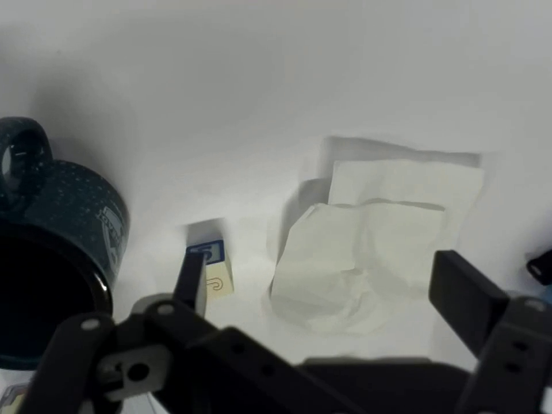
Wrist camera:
1. What depth would a depth sensor at the camera report for the cube at (219, 277), in cm?
30.0 cm
2. What margin of depth does point (375, 195) have over the mug cup at (78, 213), in cm?
8.2 cm
3. Where along the depth axis is point (73, 136), counting from the camera, in cm?
26.8 cm
